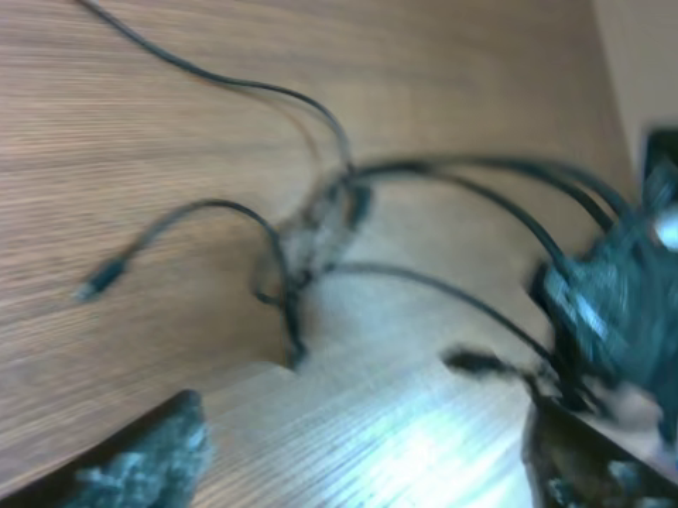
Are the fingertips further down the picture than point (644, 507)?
no
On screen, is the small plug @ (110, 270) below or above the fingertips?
above
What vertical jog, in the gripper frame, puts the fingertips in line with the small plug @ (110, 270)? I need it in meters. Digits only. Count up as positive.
-0.035
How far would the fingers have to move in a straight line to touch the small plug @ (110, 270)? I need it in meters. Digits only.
0.187
